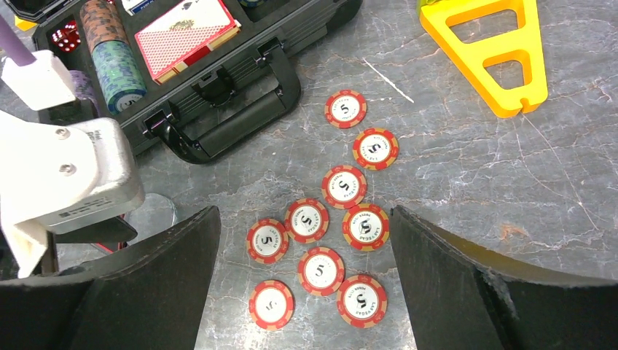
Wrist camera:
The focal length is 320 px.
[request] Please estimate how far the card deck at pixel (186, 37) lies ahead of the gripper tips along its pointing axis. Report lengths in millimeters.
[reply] 196 millimeters.
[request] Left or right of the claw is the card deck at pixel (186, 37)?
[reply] Left.
